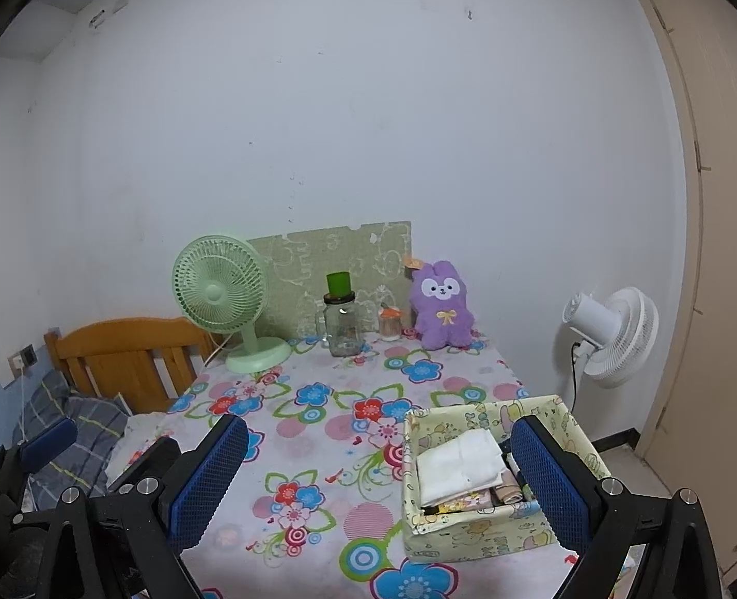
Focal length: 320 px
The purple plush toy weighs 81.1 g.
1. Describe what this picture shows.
Two dark gripper fingers reach toward a flower-patterned surface holding a green fan, a glass jar with a green top, a purple plush toy and a bin of folded cloths, with a white fan off to the right.
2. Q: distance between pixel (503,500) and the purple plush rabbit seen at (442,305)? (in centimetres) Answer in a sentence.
That's roughly 49.9 cm.
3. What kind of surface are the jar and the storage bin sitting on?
They are on a flat surface covered with a white cloth with a colorful flower print.
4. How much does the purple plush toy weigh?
81.1 g
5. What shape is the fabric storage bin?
It is a rectangular box with an open top.
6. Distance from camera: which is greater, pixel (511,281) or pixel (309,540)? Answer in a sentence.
The more distant is pixel (511,281).
